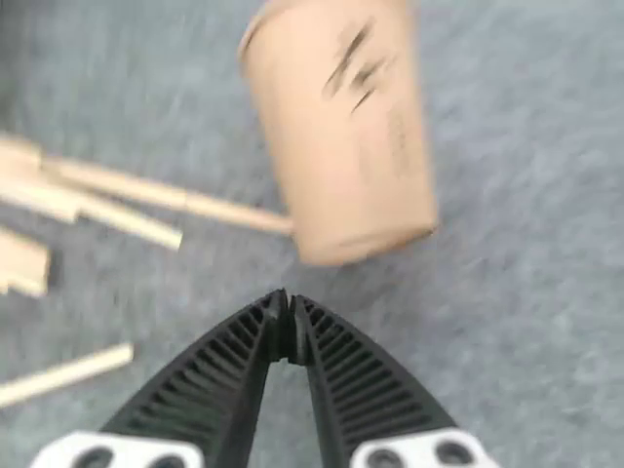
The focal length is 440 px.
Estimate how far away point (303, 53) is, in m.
0.148
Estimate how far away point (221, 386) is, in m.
0.092
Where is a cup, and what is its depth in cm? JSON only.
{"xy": [341, 128], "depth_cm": 14.5}
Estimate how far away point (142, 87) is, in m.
0.202
